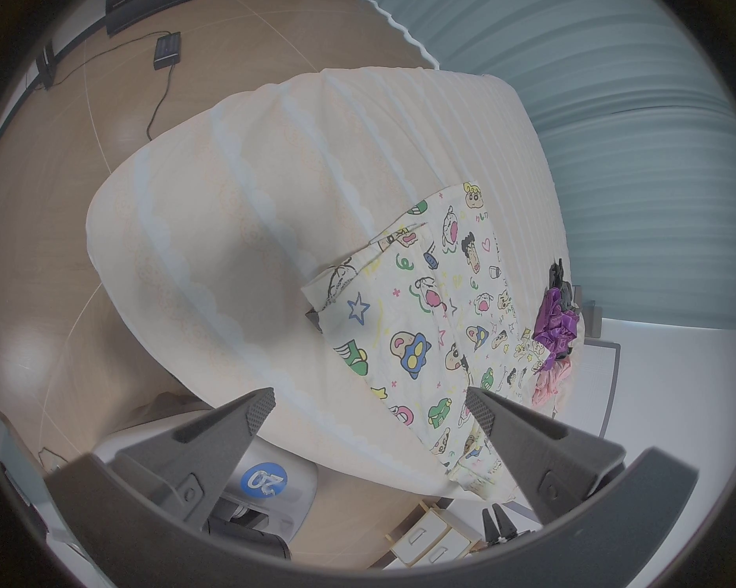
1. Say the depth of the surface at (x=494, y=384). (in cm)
Around 35.1 centimeters.
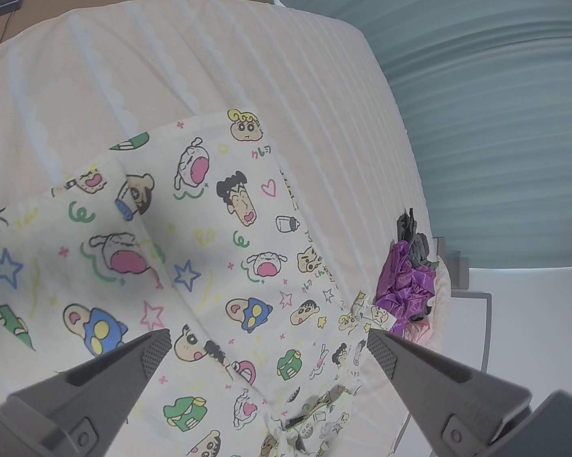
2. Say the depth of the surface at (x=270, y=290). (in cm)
Around 25.4 centimeters.
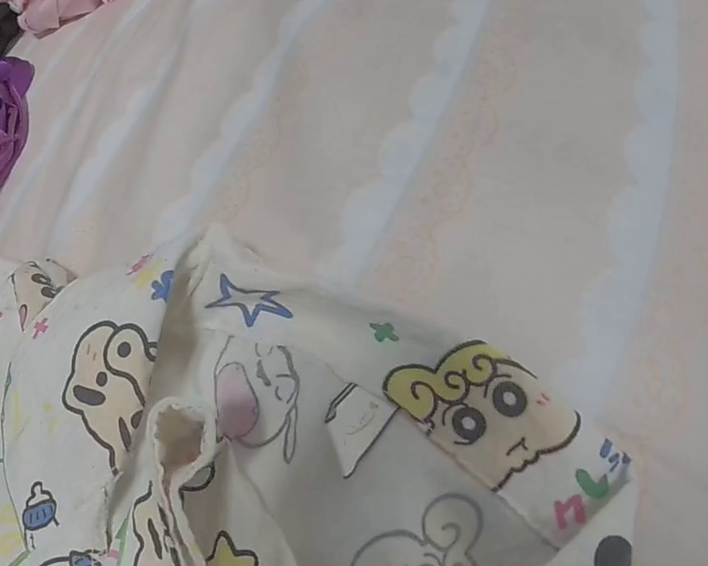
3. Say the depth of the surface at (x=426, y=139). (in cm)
Around 16.5 centimeters.
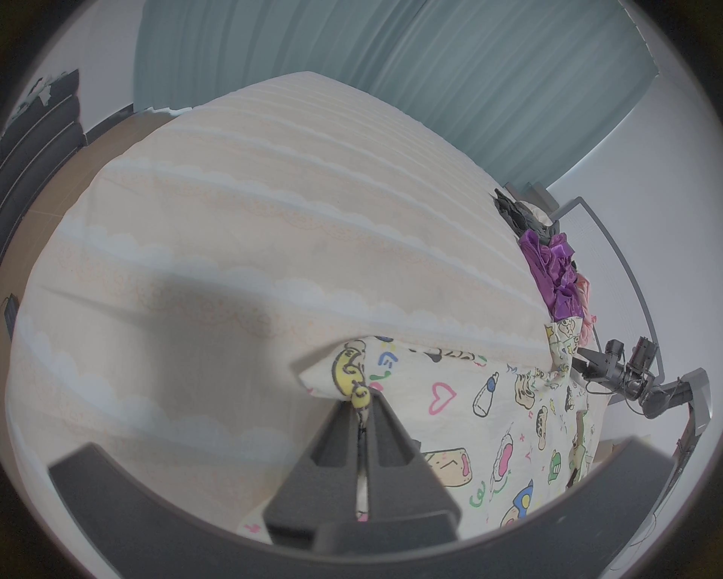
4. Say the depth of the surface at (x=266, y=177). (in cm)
Around 13.6 centimeters.
